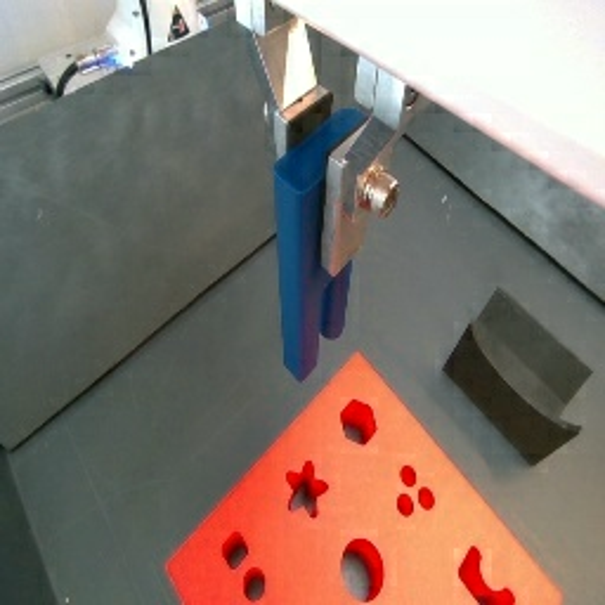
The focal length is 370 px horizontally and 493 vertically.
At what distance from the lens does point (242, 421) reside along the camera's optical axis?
1.316 feet

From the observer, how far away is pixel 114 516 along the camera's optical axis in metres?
0.353

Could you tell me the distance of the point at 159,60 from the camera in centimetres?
41.4

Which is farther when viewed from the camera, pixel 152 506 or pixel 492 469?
pixel 492 469

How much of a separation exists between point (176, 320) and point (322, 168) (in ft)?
1.193

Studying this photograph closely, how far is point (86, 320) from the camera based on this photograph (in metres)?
0.393

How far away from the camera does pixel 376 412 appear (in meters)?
0.360

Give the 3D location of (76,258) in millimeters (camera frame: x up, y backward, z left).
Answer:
(36, -383, 228)

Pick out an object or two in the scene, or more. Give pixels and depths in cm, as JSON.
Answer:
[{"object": "red block", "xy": [332, 532], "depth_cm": 31.1}]

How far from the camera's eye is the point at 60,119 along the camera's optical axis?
1.200ft

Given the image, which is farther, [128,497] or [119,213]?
[119,213]

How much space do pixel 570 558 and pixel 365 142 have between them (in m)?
0.411

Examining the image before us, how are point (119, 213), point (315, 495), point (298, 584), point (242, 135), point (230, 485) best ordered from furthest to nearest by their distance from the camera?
1. point (242, 135)
2. point (119, 213)
3. point (230, 485)
4. point (315, 495)
5. point (298, 584)

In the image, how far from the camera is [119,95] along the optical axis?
394mm

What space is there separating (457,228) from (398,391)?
238 mm

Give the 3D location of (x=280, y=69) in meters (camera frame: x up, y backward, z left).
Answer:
(0.059, -0.123, 0.005)

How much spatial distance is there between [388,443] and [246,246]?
26.3cm

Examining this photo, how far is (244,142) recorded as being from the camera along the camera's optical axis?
47.9cm
